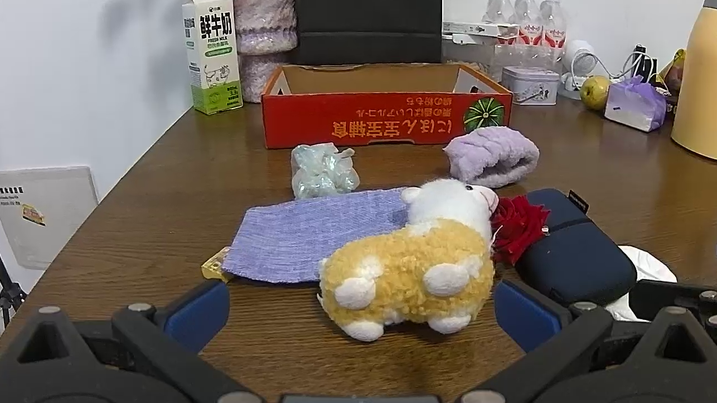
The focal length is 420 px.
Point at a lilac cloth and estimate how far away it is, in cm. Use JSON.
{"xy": [490, 156], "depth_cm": 39.2}
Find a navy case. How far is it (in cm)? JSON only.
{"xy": [573, 264], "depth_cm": 25.7}
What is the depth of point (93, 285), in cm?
27.5
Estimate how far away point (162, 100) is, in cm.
82.4
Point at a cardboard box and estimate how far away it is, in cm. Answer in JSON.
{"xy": [363, 103], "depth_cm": 50.5}
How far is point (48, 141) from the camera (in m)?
0.827
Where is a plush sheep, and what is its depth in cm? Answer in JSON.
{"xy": [431, 271], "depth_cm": 20.9}
